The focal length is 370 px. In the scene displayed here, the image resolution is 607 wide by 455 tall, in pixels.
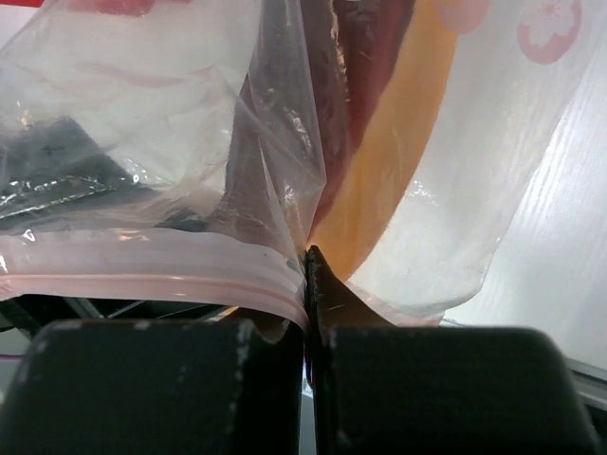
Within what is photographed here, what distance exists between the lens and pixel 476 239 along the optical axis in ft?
1.005

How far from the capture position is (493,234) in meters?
0.297

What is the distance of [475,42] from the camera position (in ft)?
0.822

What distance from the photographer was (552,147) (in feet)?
0.873

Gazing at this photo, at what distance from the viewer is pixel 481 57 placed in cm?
25.6

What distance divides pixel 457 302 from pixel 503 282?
1.68 inches

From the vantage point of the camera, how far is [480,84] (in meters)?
0.264

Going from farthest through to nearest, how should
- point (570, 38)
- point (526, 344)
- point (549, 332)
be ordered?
point (549, 332) > point (570, 38) > point (526, 344)

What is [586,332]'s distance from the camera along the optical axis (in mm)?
295

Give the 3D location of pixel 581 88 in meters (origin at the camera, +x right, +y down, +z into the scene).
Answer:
(0.199, -0.090, 0.249)

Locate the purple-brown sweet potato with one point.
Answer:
(356, 85)

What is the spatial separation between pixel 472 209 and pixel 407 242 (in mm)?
61

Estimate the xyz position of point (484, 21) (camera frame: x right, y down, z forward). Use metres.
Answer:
(0.127, -0.134, 0.244)

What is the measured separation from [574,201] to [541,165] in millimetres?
39

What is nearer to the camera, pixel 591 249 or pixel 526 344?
pixel 526 344

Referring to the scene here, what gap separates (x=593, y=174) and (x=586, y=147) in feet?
0.071

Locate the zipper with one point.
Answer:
(161, 275)

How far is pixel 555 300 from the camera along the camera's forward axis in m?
0.297

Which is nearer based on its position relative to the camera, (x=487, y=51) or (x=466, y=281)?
(x=487, y=51)
